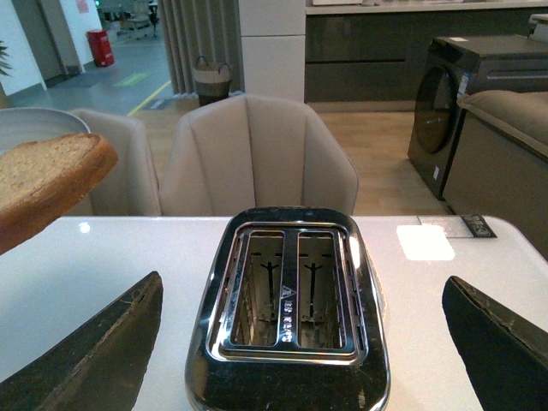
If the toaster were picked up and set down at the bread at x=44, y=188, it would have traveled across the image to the left.
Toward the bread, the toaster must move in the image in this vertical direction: up.
